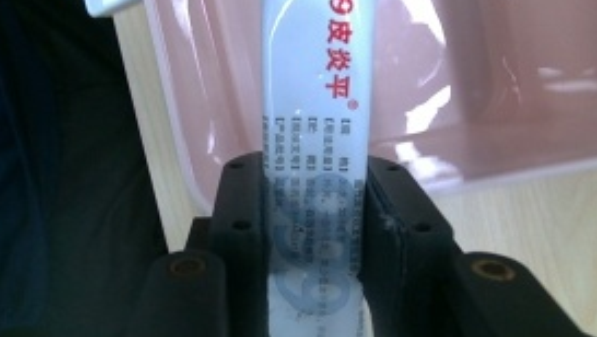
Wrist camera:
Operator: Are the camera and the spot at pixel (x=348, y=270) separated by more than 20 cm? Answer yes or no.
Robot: No.
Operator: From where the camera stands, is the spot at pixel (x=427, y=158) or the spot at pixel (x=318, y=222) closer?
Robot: spot at pixel (x=318, y=222)
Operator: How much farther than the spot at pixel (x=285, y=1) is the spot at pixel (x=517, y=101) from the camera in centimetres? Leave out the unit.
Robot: 19.2
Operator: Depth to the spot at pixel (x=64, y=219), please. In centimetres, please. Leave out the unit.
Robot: 33.7
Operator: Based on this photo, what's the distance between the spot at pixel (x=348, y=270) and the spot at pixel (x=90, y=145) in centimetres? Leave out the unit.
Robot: 29.4
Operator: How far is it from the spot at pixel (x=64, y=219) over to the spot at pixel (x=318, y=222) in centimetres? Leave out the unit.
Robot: 30.0
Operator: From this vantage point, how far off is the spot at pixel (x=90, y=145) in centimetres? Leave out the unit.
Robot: 33.9
